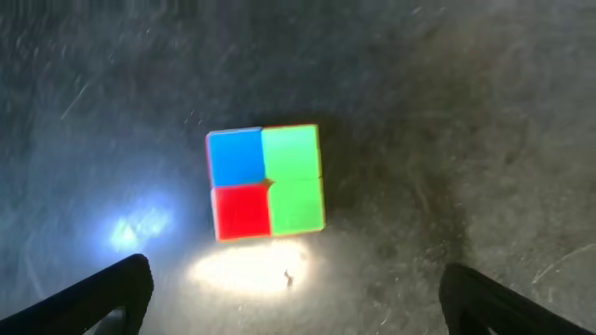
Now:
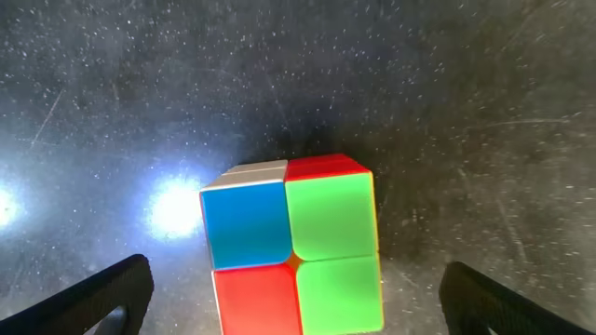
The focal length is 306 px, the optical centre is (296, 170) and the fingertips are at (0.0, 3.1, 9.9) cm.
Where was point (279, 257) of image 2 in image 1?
[256, 179]
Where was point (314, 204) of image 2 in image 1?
[280, 144]
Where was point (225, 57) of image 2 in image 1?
[217, 60]
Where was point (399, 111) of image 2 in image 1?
[338, 103]
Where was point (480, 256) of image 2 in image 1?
[398, 207]
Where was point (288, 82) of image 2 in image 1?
[262, 80]
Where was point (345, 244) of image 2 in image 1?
[299, 171]
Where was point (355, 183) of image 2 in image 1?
[305, 132]
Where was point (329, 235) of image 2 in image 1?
[289, 165]
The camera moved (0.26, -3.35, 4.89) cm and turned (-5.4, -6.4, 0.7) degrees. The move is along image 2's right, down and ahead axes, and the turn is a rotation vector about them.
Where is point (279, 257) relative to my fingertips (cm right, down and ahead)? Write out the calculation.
Match in image 1: (256, 179)
Lens distortion: small
Without the rotation = (256, 179) rotated by (5.4, 6.4, -0.7) degrees = (290, 150)
Disparity in y = 150 - 257 = -107 px
Pixels from centre = 150 - 170 = -20 px
Depth = (focal length * move down - pixels from centre * move ahead) / disparity = (306 * (-3.35) - (-20) * 4.89) / (-107) = (-1025.1 - (-97.8)) / (-107) = -927.3 / (-107) = 8.7 cm
Right of the camera = (x - centre x) * depth / focal length = (279 - 296) * 8.7 / 306 = -0.5 cm
Down from the camera = (y - centre y) * depth / focal length = (257 - 170) * 8.7 / 306 = 2.5 cm
From the fingertips = (right, down, depth) - fingertips = (-0.5, 2.5, 8.7) - (0.0, 3.1, 9.9) = (-0.5, -0.6, -1.2) cm
Between the fingers? maybe
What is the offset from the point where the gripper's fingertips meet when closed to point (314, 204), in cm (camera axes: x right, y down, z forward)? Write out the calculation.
Match in image 1: (280, 144)
Lens distortion: small
Without the rotation = (280, 144) rotated by (5.4, 6.4, -0.7) degrees = (314, 115)
Disparity in y = 115 - 204 = -89 px
Pixels from centre = 115 - 170 = -55 px
Depth = (focal length * move down - pixels from centre * move ahead) / disparity = (306 * (-3.35) - (-55) * 4.89) / (-89) = (-1025.1 - (-268.95)) / (-89) = -756.15 / (-89) = 8.5 cm
Right of the camera = (x - centre x) * depth / focal length = (314 - 296) * 8.5 / 306 = 0.5 cm
Down from the camera = (y - centre y) * depth / focal length = (204 - 170) * 8.5 / 306 = 0.9 cm
From the fingertips = (right, down, depth) - fingertips = (0.5, 0.9, 8.5) - (0.0, 3.1, 9.9) = (0.5, -2.2, -1.4) cm
Between the fingers? no
